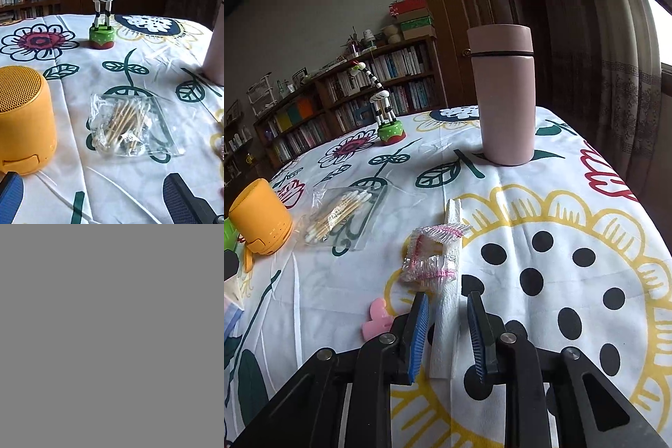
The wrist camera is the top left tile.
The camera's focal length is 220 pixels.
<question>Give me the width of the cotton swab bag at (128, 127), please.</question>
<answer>9.1 cm</answer>
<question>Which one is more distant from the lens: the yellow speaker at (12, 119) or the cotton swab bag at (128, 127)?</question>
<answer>the cotton swab bag</answer>
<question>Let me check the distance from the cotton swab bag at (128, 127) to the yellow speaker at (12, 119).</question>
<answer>13.1 cm</answer>
